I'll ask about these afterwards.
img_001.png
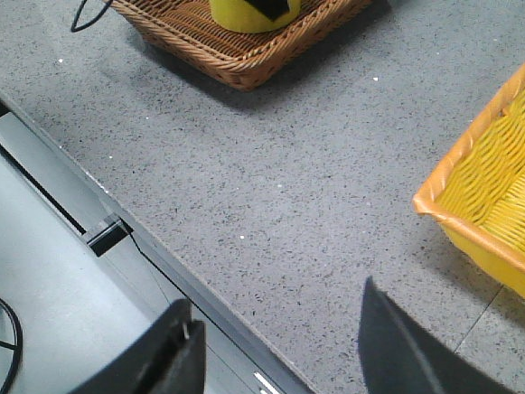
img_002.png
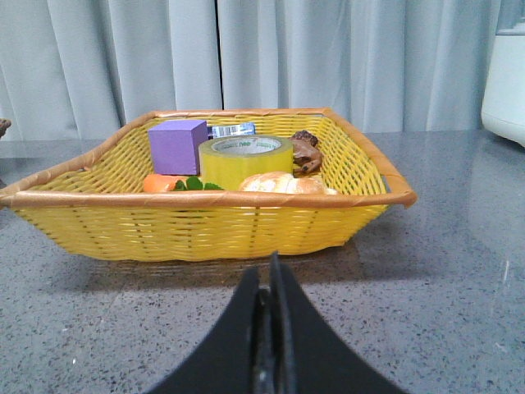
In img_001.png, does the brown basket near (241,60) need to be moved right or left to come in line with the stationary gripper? Right.
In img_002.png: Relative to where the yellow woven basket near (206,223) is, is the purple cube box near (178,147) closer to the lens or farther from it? Farther.
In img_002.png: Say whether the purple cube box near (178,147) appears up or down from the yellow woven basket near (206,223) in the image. Up.
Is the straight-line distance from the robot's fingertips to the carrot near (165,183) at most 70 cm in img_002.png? Yes.
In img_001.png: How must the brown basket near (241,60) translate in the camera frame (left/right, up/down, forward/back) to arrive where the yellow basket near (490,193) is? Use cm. Right by 20.0 cm, then down by 12.3 cm, then back by 5.5 cm.
